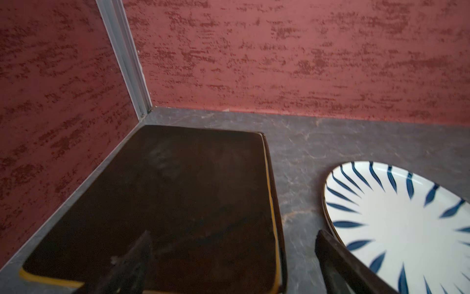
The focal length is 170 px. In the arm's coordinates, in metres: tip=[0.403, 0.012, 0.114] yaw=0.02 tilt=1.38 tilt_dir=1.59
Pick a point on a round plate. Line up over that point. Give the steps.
Round plate: pixel (397, 218)
Going straight down, the gripper lands at: (231, 277)
Offset right in the image ≈ 0.220 m
Offset up in the image ≈ 0.072 m
Image right, in the arm's axes = (cos(yaw), sin(yaw)) = (cos(0.02), sin(0.02)) = (1.000, 0.020)
Image up, in the arm's axes = (-sin(yaw), cos(yaw)) = (-0.020, 1.000)
Move = offset right × image right + offset up × image up = 0.220 × (1.000, 0.020) + 0.072 × (-0.020, 1.000) = (0.219, 0.076) m
Goal = tip + move = (0.403, 0.012) + (0.219, 0.076) = (0.622, 0.088) m
Length of the move = √(0.219² + 0.076²) = 0.232 m
Lined up to begin with (within 0.02 m)? 0.232 ≥ 0.02, so no
